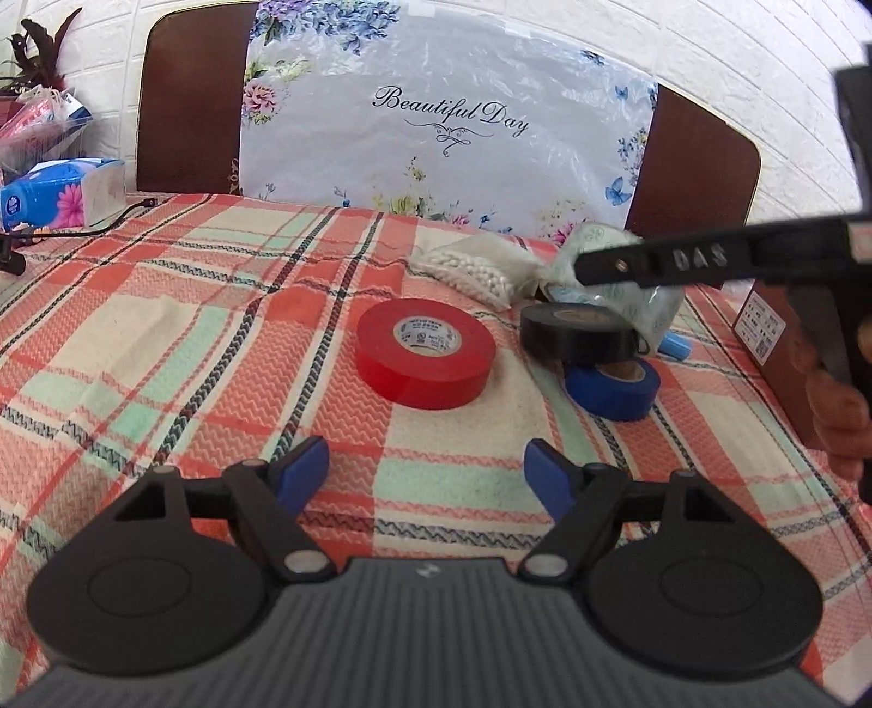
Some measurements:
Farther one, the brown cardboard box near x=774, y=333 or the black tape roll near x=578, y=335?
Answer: brown cardboard box
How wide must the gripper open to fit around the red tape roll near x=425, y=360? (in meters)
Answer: 0.07
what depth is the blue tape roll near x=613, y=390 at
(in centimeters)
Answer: 19
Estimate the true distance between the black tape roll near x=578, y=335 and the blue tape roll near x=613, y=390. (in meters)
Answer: 0.03
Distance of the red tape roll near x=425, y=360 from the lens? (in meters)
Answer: 0.19
